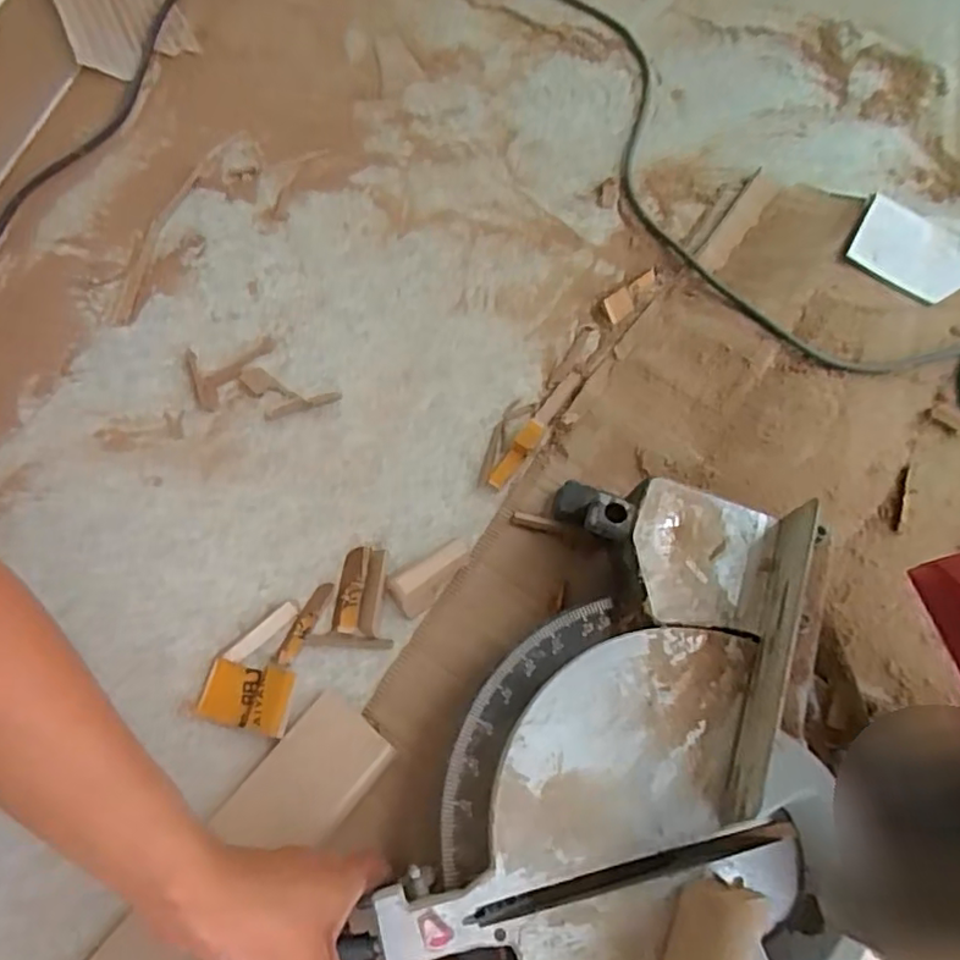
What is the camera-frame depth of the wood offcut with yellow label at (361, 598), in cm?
55.8
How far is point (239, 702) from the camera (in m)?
0.521
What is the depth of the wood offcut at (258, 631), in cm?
54.8
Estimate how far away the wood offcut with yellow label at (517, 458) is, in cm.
60.0
